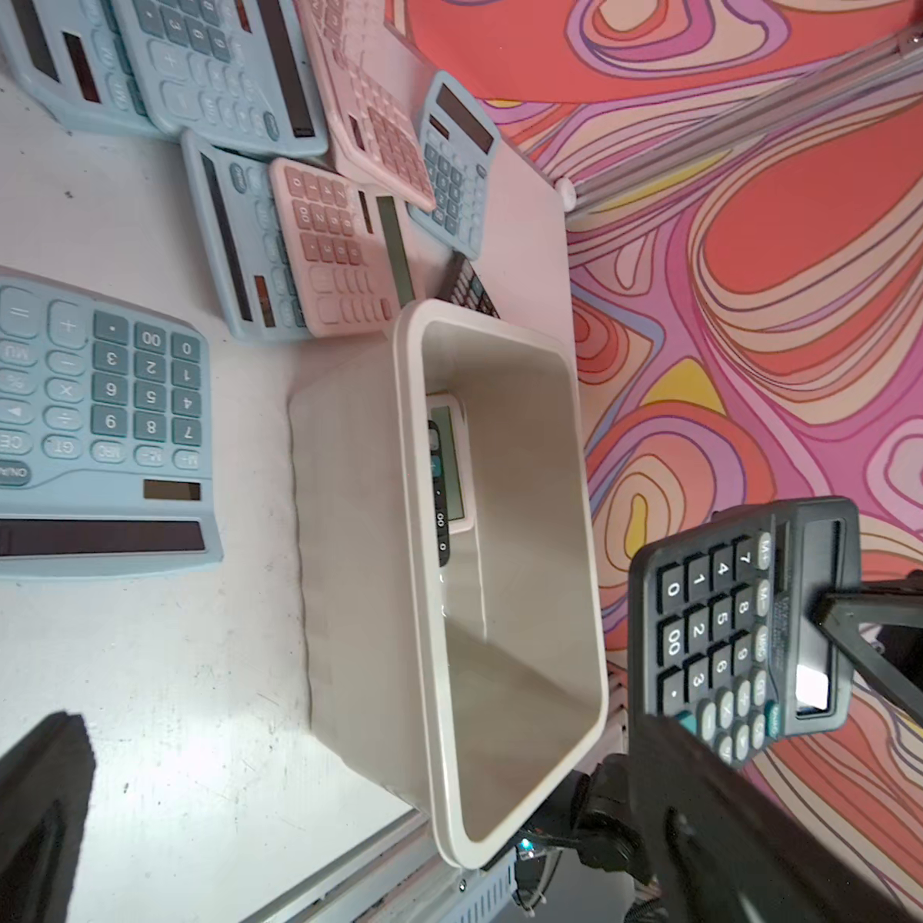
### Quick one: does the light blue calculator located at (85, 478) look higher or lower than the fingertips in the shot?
In the shot, the light blue calculator located at (85, 478) appears higher than the fingertips.

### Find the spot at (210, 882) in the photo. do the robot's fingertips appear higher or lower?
The robot's fingertips are higher in the photo.

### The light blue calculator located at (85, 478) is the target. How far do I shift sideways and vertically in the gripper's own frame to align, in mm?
It's 154mm to the left and 41mm down in the gripper's frame.

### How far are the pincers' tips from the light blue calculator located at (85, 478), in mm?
231mm, roughly.

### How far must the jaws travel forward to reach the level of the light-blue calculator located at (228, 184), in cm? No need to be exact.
Close to 31cm.

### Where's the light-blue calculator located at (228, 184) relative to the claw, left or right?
Left!

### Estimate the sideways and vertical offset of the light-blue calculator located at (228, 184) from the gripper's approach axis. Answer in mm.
The in-plane displacement from the gripper axis to the light-blue calculator located at (228, 184) amounts to 104mm to the left and 83mm up.

